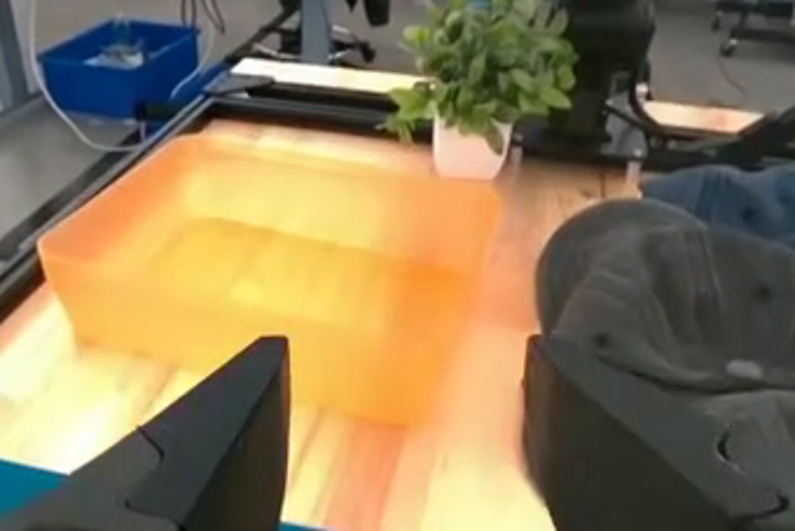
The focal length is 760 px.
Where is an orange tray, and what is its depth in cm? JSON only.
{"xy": [267, 272], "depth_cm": 55.3}
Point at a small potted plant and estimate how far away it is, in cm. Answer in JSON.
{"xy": [482, 69], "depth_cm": 60.4}
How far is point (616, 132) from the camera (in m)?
0.717
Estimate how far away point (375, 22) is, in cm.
329.6
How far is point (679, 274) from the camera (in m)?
0.439
